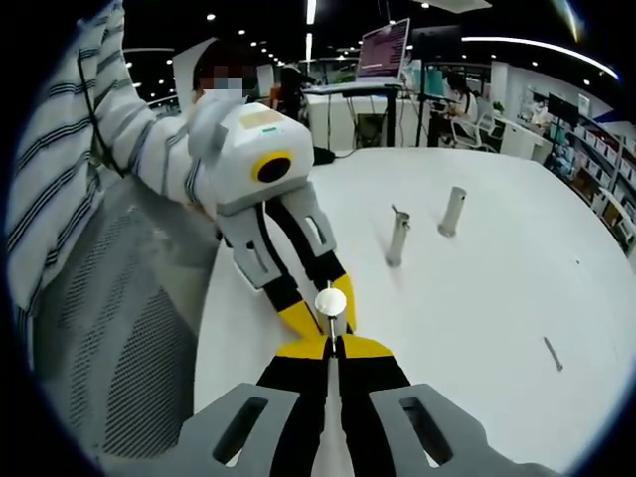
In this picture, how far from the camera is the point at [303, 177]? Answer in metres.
Its depth is about 0.149 metres.
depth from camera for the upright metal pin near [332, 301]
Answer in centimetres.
Roughly 13.0 centimetres from the viewpoint.
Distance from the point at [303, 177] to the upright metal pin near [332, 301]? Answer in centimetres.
It comes to 9.0 centimetres.
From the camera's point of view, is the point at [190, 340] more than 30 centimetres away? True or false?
False.
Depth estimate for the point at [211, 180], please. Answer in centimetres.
The point at [211, 180] sits about 11.6 centimetres away.
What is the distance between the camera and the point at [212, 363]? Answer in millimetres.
It's 148 millimetres away.
